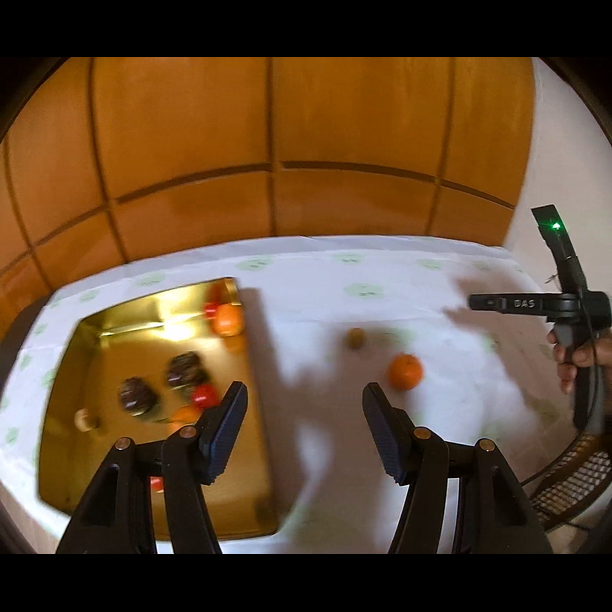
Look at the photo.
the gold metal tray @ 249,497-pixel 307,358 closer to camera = The gold metal tray @ 249,497.
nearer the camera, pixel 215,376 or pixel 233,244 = Pixel 215,376.
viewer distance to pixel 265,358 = 26cm.
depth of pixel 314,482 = 17cm.
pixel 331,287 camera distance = 36cm.
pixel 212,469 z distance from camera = 6cm.
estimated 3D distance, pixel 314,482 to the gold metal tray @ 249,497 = 6cm.
